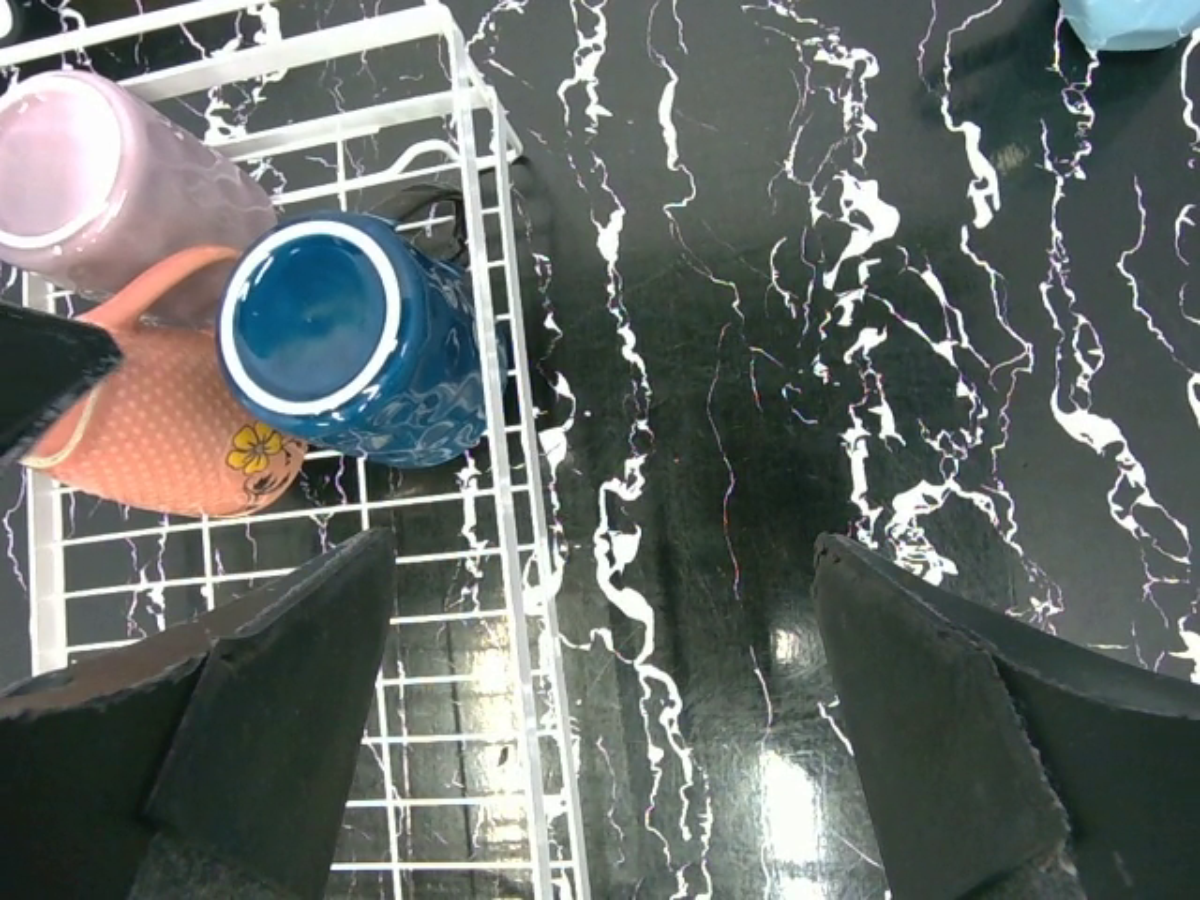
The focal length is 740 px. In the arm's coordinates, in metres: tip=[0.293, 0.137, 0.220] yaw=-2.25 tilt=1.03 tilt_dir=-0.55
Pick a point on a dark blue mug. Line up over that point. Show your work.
Dark blue mug: at (347, 345)
Going straight down, the gripper lands at: (699, 559)
Offset right in the picture ~ -0.105 m
Offset up in the picture ~ 0.073 m
Picture right, in the arm's axes = (cos(yaw), sin(yaw)) = (cos(-2.25), sin(-2.25)) = (-0.628, -0.778)
Picture up, in the arm's axes = (-sin(yaw), cos(yaw)) = (0.778, -0.628)
Move = offset right * picture right + offset up * picture up = -0.105 * (-0.628, -0.778) + 0.073 * (0.778, -0.628) = (0.123, 0.036) m
Target = tip + move = (0.293, 0.137) + (0.123, 0.036) = (0.416, 0.173) m
Length of the move = sqrt(0.123**2 + 0.036**2) = 0.128 m
Lined up before moving (within 0.02 m)? 0.128 >= 0.02, so no
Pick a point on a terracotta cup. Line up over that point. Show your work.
Terracotta cup: at (160, 439)
Going straight down, the gripper lands at: (699, 559)
Offset right in the picture ~ -0.200 m
Offset up in the picture ~ 0.049 m
Picture right, in the arm's axes = (cos(yaw), sin(yaw)) = (cos(-2.25), sin(-2.25)) = (-0.628, -0.778)
Picture up, in the arm's axes = (-sin(yaw), cos(yaw)) = (0.778, -0.628)
Move = offset right * picture right + offset up * picture up = -0.200 * (-0.628, -0.778) + 0.049 * (0.778, -0.628) = (0.164, 0.125) m
Target = tip + move = (0.293, 0.137) + (0.164, 0.125) = (0.457, 0.262) m
Length of the move = sqrt(0.164**2 + 0.125**2) = 0.206 m
Lined up before moving (within 0.02 m)? 0.206 >= 0.02, so no
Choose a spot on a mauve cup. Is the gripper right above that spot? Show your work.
Mauve cup: at (109, 188)
Going straight down, the gripper lands at: (699, 559)
Offset right in the picture ~ -0.207 m
Offset up in the picture ~ 0.142 m
Picture right, in the arm's axes = (cos(yaw), sin(yaw)) = (cos(-2.25), sin(-2.25)) = (-0.628, -0.778)
Picture up, in the arm's axes = (-sin(yaw), cos(yaw)) = (0.778, -0.628)
Move = offset right * picture right + offset up * picture up = -0.207 * (-0.628, -0.778) + 0.142 * (0.778, -0.628) = (0.240, 0.072) m
Target = tip + move = (0.293, 0.137) + (0.240, 0.072) = (0.533, 0.209) m
Length of the move = sqrt(0.240**2 + 0.072**2) = 0.251 m
Lined up (within 0.02 m)? 0.251 >= 0.02, so no
